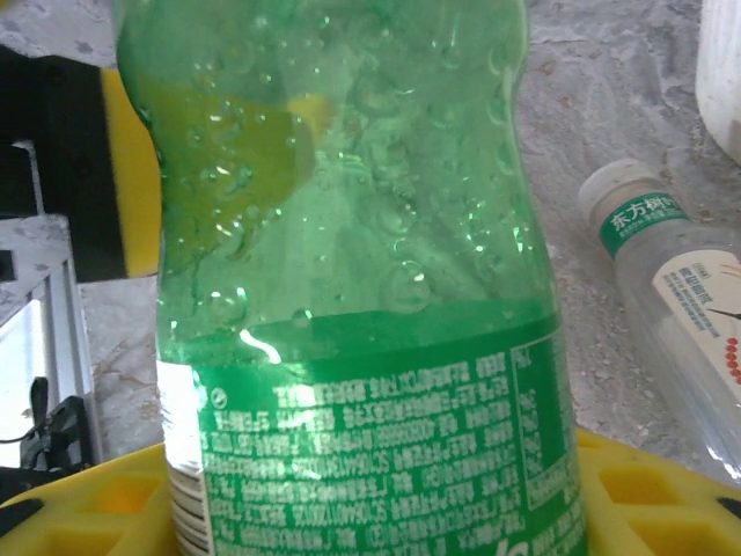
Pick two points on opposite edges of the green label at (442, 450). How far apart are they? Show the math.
True span ~ 4.3 cm
Opposite edges: (204, 477), (574, 436)
Span in the image = sqrt((574 - 204)**2 + (477 - 436)**2) = 372 px
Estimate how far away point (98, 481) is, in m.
0.07
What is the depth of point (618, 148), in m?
0.29
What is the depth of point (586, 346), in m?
0.25
